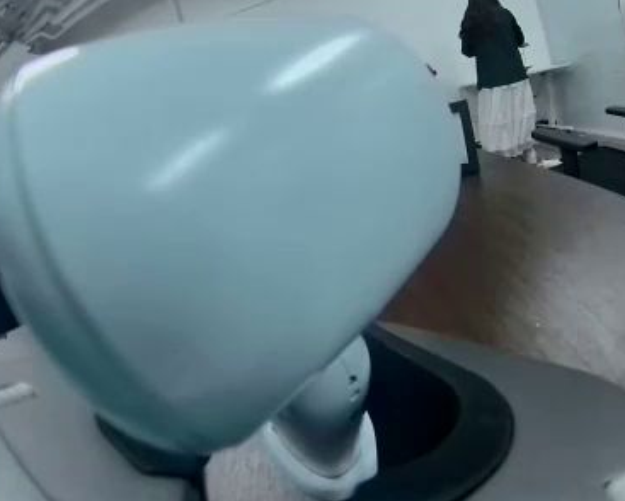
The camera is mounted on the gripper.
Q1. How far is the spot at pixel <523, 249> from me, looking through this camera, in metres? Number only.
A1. 0.220

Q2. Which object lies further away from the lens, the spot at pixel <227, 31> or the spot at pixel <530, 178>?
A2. spot at pixel <530, 178>

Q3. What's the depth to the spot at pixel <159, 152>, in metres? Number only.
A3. 0.052

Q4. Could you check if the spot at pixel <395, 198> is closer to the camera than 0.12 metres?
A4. yes

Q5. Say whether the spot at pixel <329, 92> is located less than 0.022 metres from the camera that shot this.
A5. no

